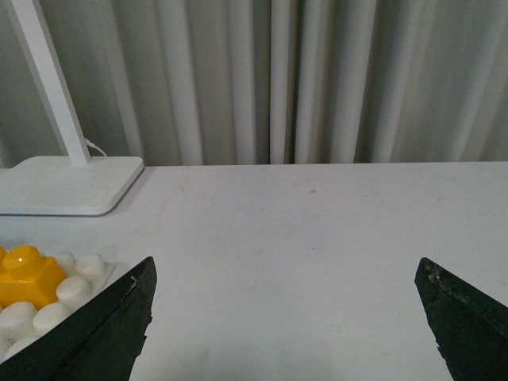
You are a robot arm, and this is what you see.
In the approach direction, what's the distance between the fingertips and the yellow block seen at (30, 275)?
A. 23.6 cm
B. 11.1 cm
B. 11.1 cm
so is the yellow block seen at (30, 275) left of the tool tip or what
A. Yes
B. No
A. Yes
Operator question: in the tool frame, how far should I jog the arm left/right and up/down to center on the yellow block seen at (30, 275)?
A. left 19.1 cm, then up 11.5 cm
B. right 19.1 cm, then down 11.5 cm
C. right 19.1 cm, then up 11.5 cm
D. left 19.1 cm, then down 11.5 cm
D. left 19.1 cm, then down 11.5 cm
